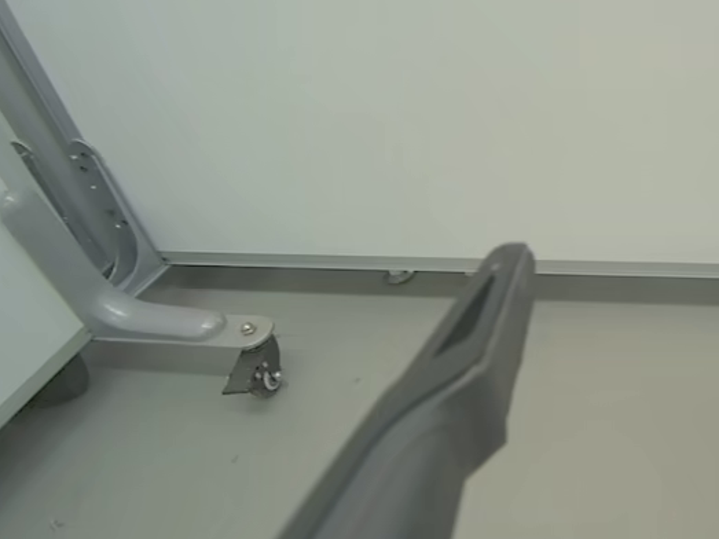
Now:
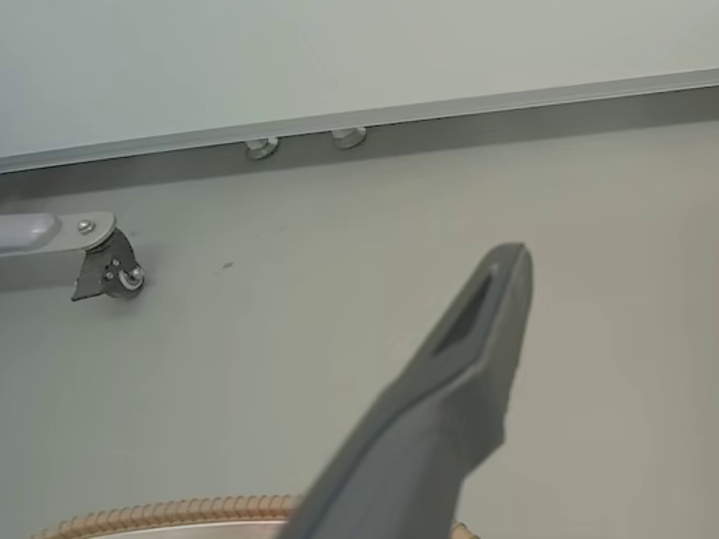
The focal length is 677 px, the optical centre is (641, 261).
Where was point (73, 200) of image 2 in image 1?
[230, 296]
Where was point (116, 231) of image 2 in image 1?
[271, 337]
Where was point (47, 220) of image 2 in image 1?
[216, 318]
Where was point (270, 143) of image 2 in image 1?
[407, 274]
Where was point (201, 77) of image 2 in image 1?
[372, 216]
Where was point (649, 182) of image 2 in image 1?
out of view
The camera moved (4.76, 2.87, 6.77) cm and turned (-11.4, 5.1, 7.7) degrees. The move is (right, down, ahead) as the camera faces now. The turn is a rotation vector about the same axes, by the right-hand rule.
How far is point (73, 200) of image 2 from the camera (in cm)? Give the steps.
In image 1: (230, 296)
Lens distortion: too large to triangulate
Estimated depth ≈ 85.2 cm
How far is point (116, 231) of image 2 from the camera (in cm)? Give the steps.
In image 1: (271, 337)
Lens distortion: too large to triangulate
Estimated depth ≈ 69.5 cm
